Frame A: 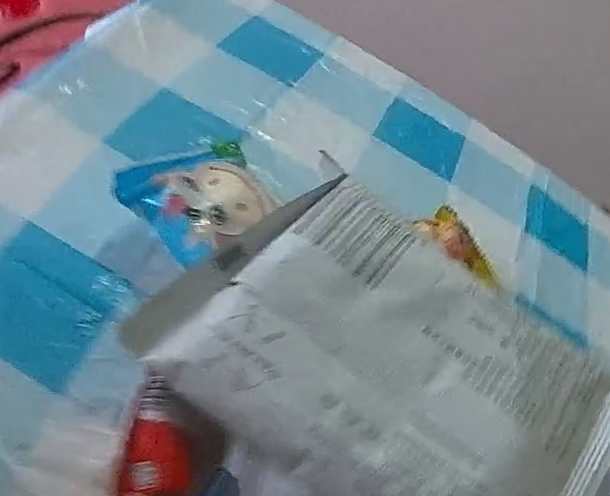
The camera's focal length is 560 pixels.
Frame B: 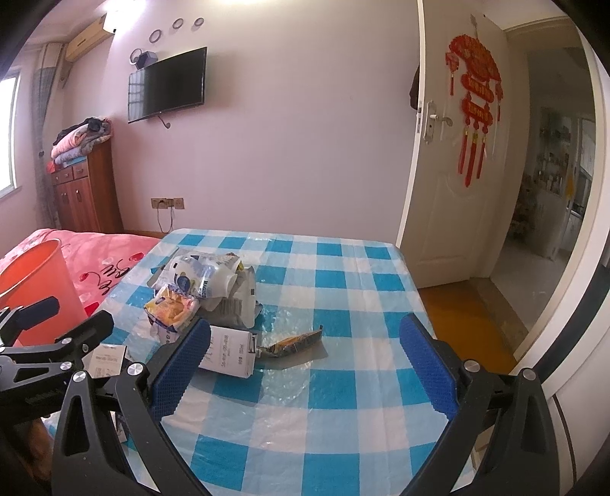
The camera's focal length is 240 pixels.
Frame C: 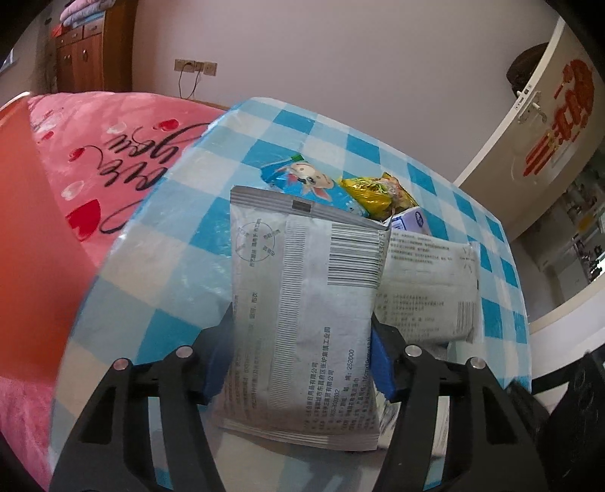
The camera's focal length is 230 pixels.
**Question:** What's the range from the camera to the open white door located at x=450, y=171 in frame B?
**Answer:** 100.8 centimetres

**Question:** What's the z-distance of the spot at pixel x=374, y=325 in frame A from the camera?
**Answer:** 15.2 centimetres

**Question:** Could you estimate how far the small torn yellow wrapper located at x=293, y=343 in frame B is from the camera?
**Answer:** 28.5 centimetres

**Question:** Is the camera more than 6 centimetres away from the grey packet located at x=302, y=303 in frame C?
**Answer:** yes

